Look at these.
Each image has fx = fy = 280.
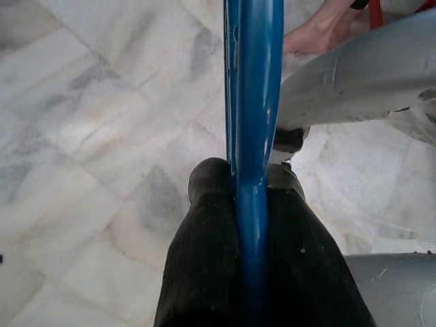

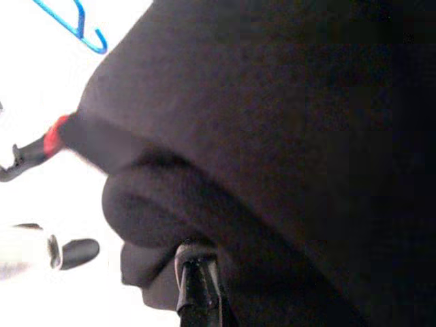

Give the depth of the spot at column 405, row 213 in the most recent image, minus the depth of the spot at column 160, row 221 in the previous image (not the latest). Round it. -73 cm.
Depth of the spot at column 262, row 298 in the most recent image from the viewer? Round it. About 6 cm.
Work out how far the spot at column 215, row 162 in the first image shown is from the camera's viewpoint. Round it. About 9 cm.
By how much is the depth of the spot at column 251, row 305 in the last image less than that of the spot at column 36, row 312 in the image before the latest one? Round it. 64 cm.
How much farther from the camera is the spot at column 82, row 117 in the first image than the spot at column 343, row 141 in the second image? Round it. 74 cm.
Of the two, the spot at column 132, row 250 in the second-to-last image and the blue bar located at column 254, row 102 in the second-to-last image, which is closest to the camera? The blue bar located at column 254, row 102 in the second-to-last image.
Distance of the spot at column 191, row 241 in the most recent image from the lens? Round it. About 8 cm.
